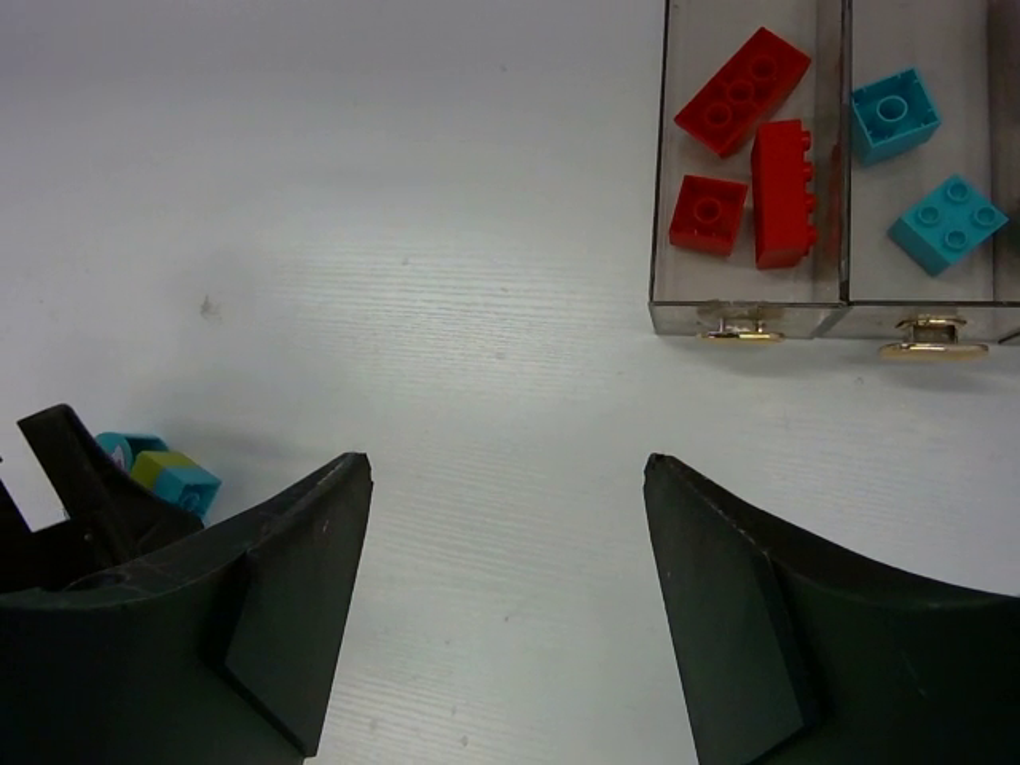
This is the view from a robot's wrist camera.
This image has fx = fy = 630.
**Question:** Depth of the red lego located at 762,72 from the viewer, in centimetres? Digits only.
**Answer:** 31.6

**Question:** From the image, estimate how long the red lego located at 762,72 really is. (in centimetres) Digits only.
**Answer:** 6.5

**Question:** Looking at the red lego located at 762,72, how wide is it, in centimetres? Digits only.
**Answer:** 3.5

